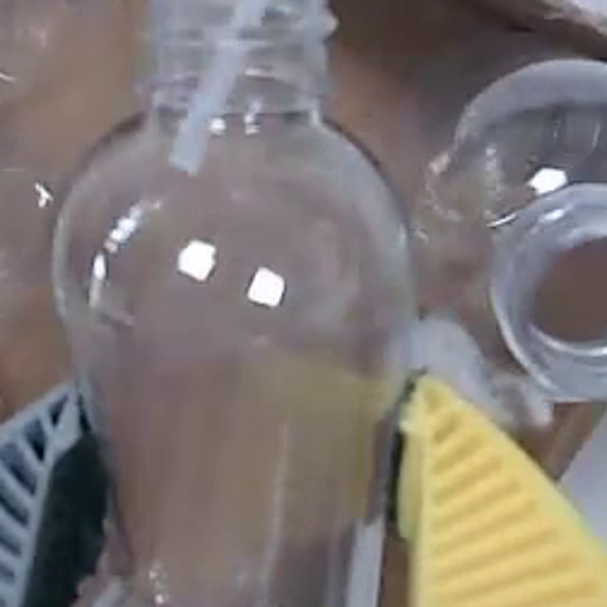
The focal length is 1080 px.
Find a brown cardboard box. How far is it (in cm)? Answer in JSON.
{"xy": [422, 20], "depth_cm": 20.2}
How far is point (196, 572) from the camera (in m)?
0.12
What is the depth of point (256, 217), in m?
0.12
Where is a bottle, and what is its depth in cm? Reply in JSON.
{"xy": [234, 297], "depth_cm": 11.5}
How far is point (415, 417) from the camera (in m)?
0.12
